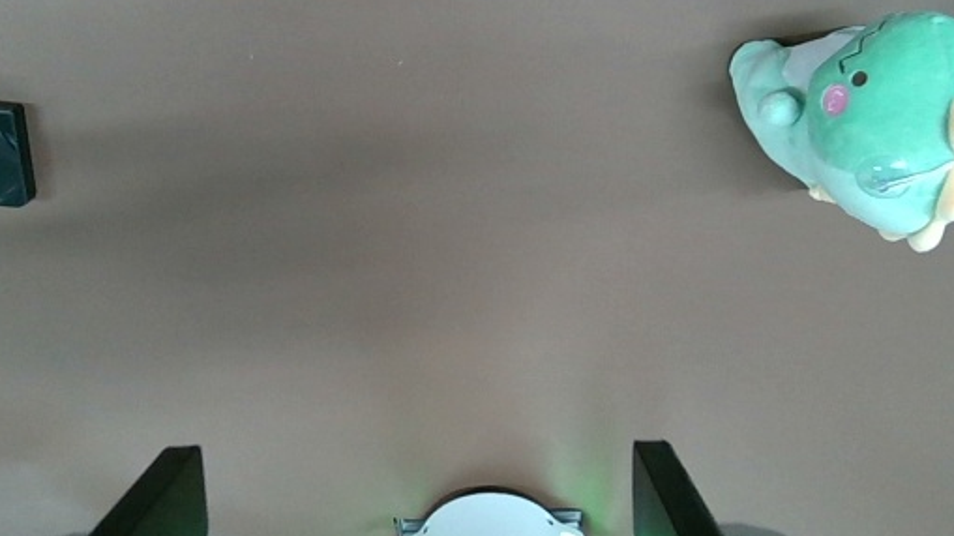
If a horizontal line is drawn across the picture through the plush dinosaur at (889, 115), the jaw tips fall below it.
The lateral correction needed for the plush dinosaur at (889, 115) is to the right.
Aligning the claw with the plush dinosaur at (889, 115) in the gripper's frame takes 23.2cm to the right and 7.5cm up.
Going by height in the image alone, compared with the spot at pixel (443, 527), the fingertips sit higher.
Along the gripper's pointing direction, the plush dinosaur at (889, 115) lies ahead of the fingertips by 21.8cm.
